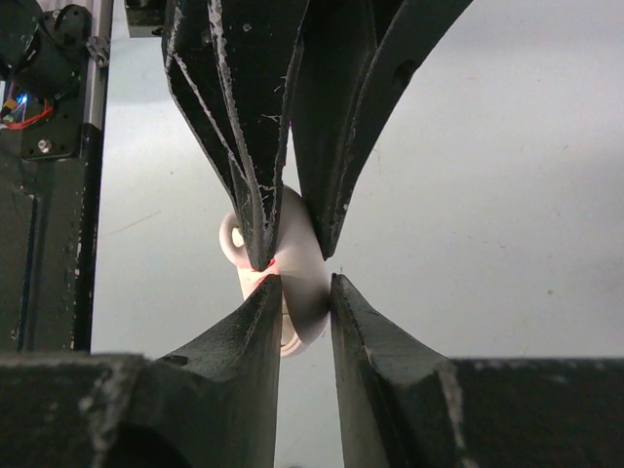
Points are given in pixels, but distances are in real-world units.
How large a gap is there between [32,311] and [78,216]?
11.0cm

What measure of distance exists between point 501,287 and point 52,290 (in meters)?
0.458

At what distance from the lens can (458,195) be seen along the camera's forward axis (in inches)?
16.35

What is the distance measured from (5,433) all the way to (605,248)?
46.3 centimetres

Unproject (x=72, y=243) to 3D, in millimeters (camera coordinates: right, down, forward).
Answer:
(-261, 10, 452)

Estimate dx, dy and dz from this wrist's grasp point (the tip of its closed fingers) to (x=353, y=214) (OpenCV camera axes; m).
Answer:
(0.044, -0.037, 0.275)

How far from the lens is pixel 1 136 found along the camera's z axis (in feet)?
1.616

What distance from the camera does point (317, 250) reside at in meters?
0.153

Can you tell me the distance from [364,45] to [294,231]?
6.6 cm

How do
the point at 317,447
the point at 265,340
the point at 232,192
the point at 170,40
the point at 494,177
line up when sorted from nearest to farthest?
1. the point at 265,340
2. the point at 170,40
3. the point at 232,192
4. the point at 317,447
5. the point at 494,177

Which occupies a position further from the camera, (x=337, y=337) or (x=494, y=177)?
(x=494, y=177)

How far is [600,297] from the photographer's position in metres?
0.379

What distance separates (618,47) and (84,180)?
0.586m

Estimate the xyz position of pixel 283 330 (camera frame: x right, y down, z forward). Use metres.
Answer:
(-0.010, 0.033, 0.146)

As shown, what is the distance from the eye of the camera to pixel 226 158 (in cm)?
15.1

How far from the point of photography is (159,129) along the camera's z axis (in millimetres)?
474

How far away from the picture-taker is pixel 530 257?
0.394 m

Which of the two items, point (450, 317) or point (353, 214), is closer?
point (450, 317)

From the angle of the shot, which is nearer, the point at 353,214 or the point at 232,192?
the point at 232,192

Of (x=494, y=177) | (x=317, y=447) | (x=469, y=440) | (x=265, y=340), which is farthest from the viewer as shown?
(x=494, y=177)

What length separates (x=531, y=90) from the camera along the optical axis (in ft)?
1.410

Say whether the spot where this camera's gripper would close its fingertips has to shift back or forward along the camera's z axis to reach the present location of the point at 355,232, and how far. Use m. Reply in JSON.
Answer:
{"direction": "forward", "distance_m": 0.271}

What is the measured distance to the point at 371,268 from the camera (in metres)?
0.410

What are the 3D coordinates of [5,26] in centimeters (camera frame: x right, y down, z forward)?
(-28.7, -19.4, 38.6)

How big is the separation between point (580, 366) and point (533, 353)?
396mm

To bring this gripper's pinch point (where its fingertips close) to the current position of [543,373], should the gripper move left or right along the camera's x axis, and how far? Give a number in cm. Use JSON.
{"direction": "right", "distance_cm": 2.1}

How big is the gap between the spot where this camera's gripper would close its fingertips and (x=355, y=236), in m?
0.274
